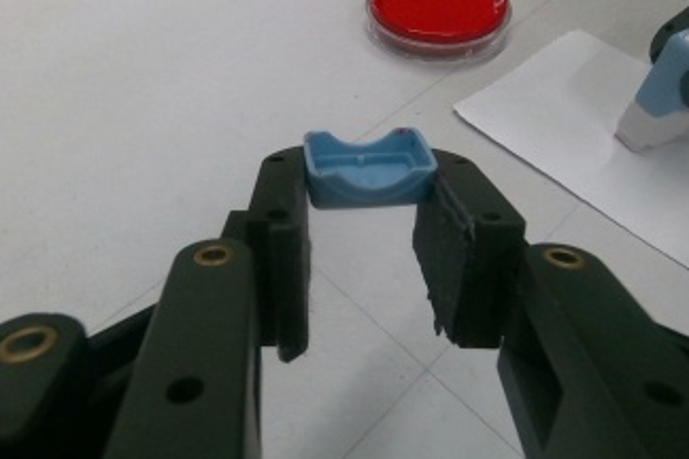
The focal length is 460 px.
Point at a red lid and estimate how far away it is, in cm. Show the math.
Position in the image: (432, 9)
Endpoints: (371, 10), (507, 10)
Apparent size = 507 − 371 = 136 px
Real size ≈ 7.4 cm
Depth = focal length × real size ÷ apparent size = 460 × 7.4 ÷ 136 = 25.0 cm
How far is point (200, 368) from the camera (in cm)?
5.7
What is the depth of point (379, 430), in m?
0.143
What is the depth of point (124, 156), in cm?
21.5
